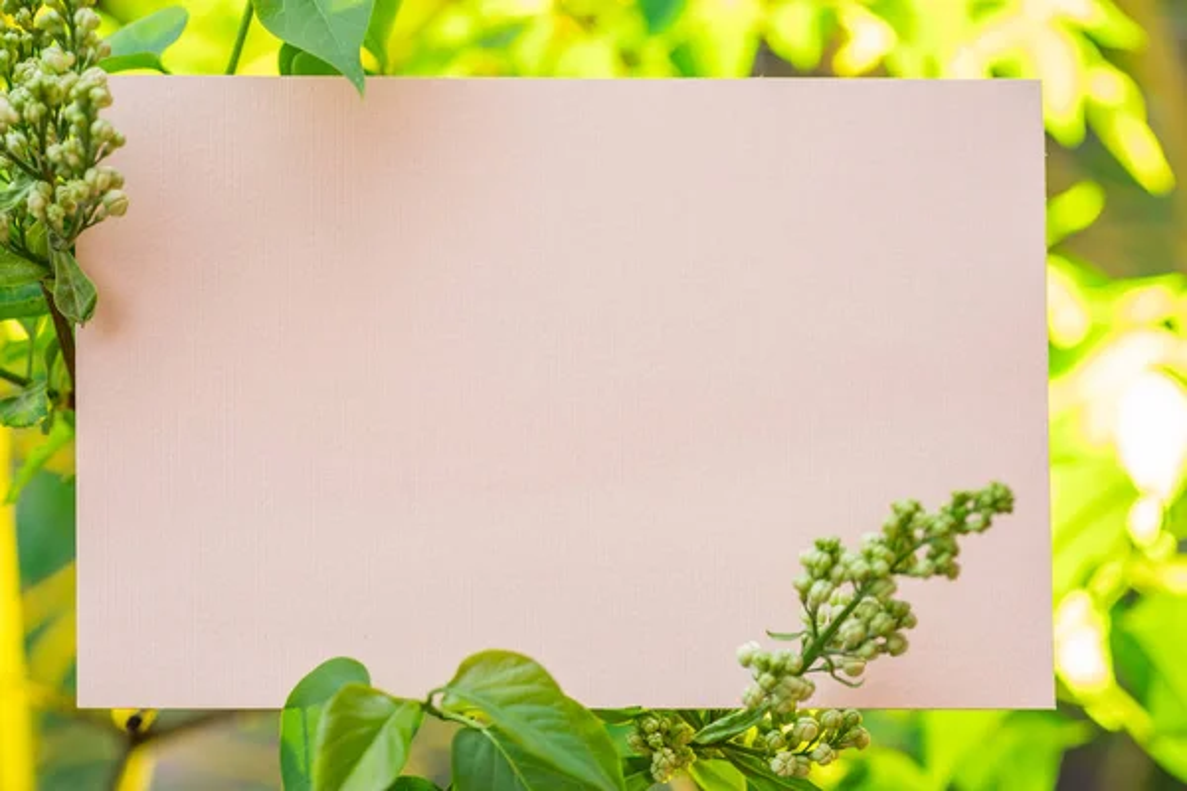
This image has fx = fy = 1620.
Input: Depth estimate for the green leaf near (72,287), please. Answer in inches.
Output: 13.2 inches
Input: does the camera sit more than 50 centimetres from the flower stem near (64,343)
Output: nope
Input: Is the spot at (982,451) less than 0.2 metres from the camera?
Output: nope
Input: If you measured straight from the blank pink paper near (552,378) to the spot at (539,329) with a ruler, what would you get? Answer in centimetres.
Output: 1.1 centimetres
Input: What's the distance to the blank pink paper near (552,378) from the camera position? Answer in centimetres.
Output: 34.6 centimetres
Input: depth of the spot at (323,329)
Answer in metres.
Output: 0.345 metres
